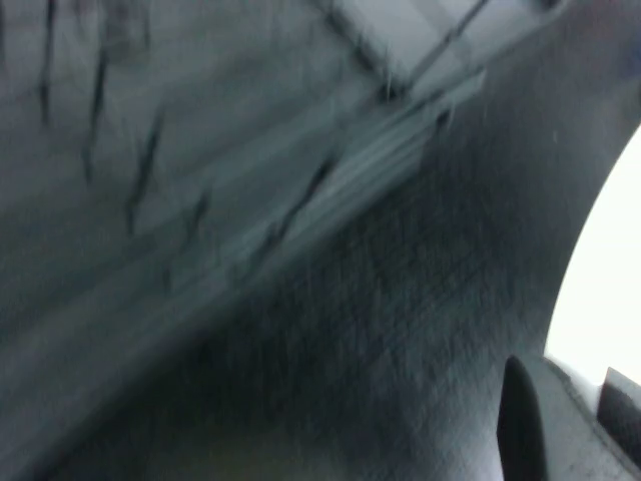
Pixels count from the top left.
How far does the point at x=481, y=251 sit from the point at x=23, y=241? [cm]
Roughly 29.2 centimeters
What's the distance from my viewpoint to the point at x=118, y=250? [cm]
Roughly 29.1 centimeters
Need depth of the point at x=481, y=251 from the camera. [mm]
Roughly 429 millimeters
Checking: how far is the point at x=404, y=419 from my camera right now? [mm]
Roughly 334 millimeters
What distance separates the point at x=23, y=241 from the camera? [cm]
Roughly 27.2 centimeters
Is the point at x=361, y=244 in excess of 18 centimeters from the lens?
Yep
